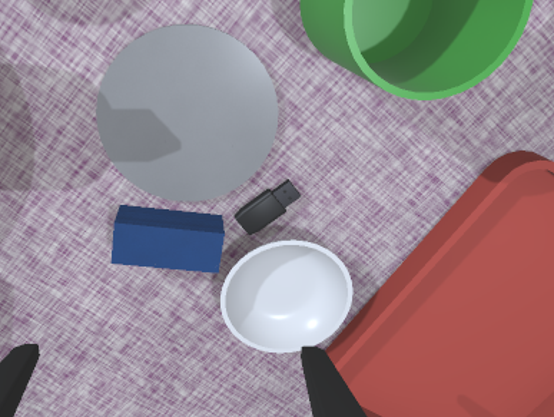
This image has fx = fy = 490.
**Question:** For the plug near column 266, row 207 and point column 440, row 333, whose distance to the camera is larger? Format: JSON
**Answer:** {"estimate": "point column 440, row 333"}

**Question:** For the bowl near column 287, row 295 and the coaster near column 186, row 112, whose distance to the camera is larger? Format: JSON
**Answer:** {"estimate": "bowl"}

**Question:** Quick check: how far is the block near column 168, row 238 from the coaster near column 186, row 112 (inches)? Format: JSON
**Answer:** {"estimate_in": 2.7}

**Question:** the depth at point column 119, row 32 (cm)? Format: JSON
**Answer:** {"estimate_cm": 23.6}

